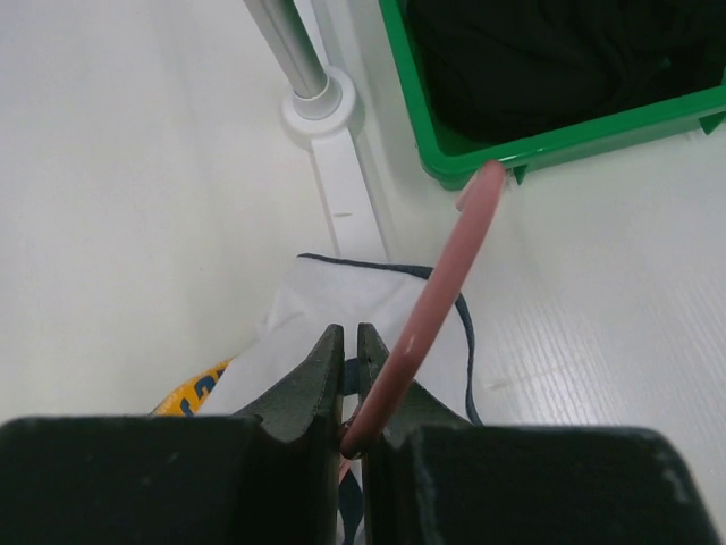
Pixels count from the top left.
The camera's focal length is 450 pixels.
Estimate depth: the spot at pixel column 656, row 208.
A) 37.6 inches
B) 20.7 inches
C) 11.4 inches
C) 11.4 inches
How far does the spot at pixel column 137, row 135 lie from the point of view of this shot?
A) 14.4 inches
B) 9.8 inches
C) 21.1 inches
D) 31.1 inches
A) 14.4 inches
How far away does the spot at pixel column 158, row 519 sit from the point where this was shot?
1.2 inches.
